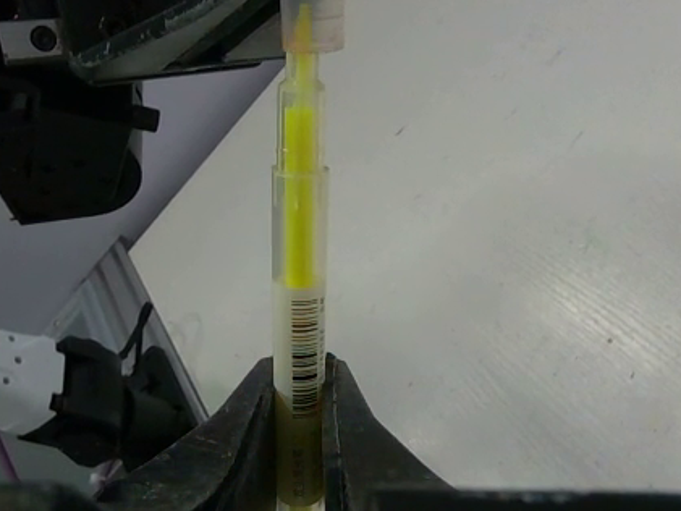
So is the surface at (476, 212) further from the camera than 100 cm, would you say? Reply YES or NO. NO
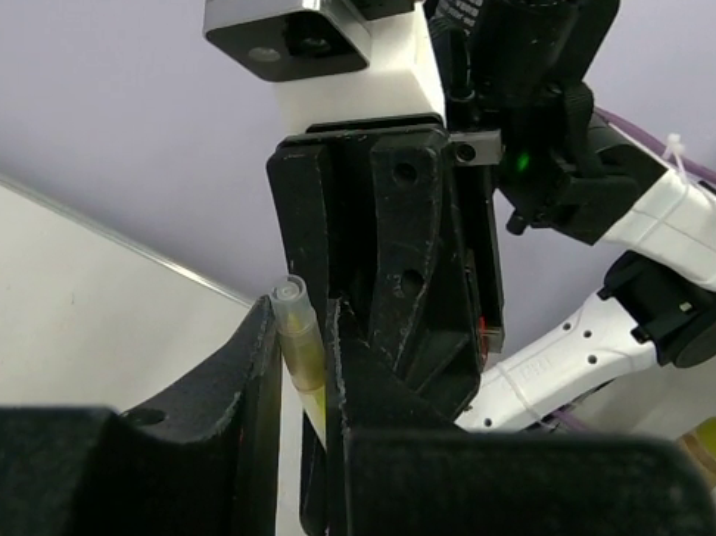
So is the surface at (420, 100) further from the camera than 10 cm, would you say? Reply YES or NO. YES
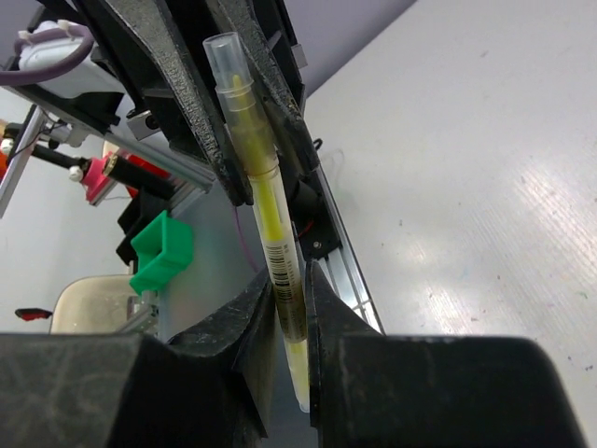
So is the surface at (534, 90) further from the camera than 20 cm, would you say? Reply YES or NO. YES
